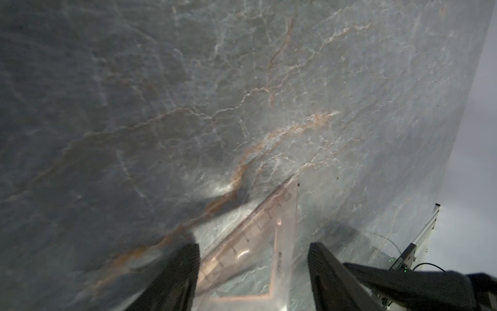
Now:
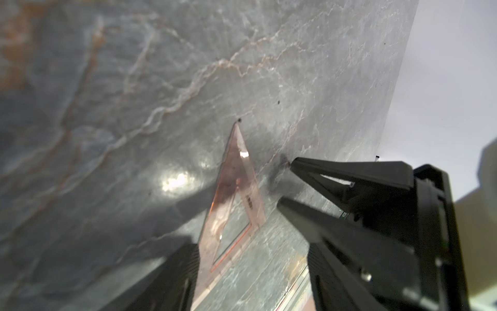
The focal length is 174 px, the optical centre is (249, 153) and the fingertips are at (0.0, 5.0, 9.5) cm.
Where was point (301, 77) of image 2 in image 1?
[355, 157]
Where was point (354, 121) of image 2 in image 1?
[404, 177]
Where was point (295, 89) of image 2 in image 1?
[350, 166]
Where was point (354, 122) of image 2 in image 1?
[405, 178]
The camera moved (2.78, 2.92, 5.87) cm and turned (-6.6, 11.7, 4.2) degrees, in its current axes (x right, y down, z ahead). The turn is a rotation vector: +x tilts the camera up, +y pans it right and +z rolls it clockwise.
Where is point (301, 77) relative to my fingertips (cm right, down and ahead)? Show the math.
Match in image 1: (355, 157)
Lens distortion: small, but non-square pixels can throw off triangulation
Estimated depth ~ 12.9 cm
Right of the camera ~ 3.8 cm
Down from the camera ~ -5.2 cm
Offset = (right, down, depth) - fingertips = (3.8, -5.2, 12.9) - (0.0, 5.0, 9.5) = (3.8, -10.2, 3.4) cm
Between the fingers? no
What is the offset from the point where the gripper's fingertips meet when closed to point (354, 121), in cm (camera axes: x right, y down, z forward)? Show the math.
Match in image 1: (404, 177)
Lens distortion: small, but non-square pixels can throw off triangulation
Estimated depth ~ 25.4 cm
Right of the camera ~ 15.3 cm
Down from the camera ~ -4.4 cm
Offset = (right, down, depth) - fingertips = (15.3, -4.4, 25.4) - (0.0, 5.0, 9.5) = (15.3, -9.4, 15.9) cm
Between the fingers? no
